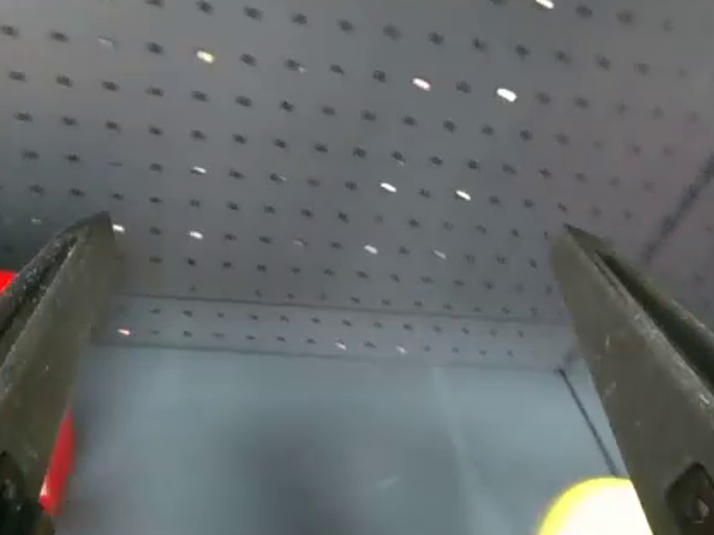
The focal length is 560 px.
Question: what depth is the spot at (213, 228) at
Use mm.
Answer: About 373 mm.

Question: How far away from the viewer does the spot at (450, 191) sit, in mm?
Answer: About 379 mm.

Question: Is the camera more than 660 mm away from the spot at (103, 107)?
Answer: No.

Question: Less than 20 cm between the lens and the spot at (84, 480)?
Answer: No.

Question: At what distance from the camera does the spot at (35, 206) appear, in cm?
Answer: About 34.1 cm.

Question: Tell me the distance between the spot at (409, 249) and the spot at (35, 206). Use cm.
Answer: About 25.5 cm.

